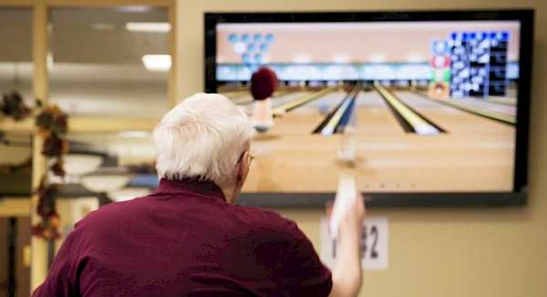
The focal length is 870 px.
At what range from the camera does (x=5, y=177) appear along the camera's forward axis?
5852 mm

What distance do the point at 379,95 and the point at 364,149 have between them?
26 cm

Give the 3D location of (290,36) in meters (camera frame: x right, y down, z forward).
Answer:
(0.08, -0.50, 3.91)

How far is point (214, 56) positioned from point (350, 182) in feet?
6.34

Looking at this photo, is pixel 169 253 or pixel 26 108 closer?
pixel 169 253

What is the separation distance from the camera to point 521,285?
157 inches

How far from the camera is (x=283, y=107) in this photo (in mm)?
3902

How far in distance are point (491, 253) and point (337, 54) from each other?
1.16 m

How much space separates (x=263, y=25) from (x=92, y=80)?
5.35 feet

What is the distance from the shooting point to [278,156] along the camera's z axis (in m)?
3.91

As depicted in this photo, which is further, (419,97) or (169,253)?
(419,97)

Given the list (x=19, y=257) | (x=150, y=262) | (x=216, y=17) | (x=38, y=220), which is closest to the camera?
(x=150, y=262)

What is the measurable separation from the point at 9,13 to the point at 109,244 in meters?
3.65

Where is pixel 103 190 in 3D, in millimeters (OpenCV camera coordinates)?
(-1033, 258, 5270)

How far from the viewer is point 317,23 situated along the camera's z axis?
3.91 m

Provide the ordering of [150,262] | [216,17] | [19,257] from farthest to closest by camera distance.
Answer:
[19,257]
[216,17]
[150,262]

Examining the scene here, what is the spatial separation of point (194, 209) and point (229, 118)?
21 centimetres

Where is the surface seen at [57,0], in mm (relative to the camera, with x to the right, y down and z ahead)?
(-1202, -826, 4836)

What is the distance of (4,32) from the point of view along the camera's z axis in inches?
201

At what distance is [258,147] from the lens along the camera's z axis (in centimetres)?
390

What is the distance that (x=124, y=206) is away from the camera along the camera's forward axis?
5.78ft

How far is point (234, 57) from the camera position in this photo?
154 inches

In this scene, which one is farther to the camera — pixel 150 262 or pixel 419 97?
pixel 419 97
